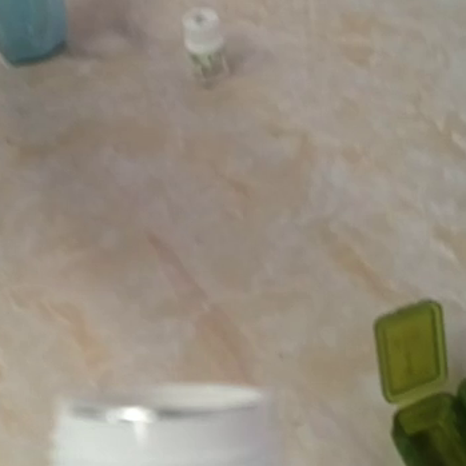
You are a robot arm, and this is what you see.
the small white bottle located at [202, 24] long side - 5.5 centimeters
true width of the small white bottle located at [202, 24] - 2.6 centimeters
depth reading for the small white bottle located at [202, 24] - 47.0 centimeters
